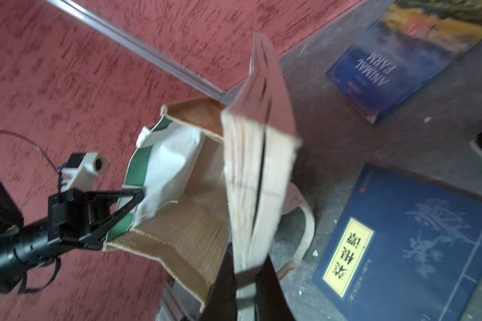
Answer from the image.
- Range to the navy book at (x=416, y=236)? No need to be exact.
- Estimated at 0.23 meters.
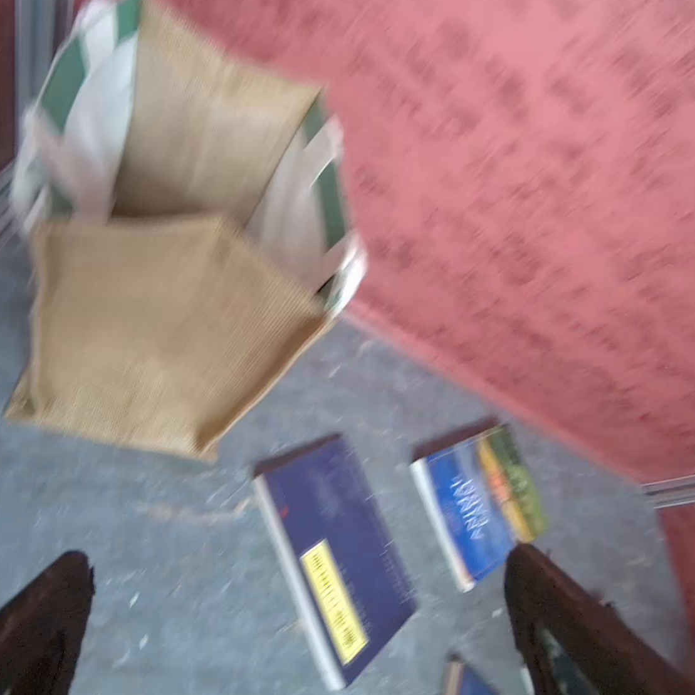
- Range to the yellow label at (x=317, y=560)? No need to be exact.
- Estimated at 0.42 meters.
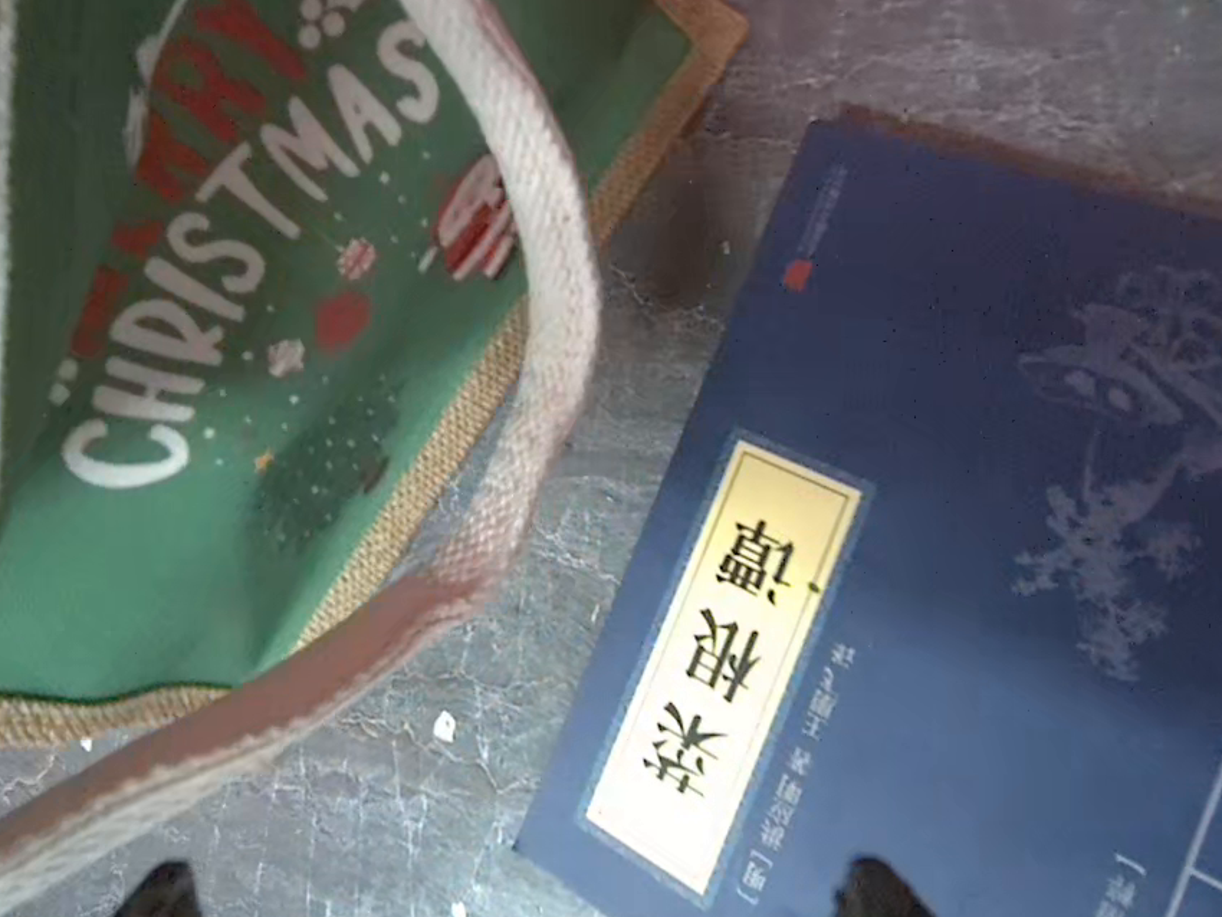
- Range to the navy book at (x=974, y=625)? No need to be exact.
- Estimated at 0.21 meters.
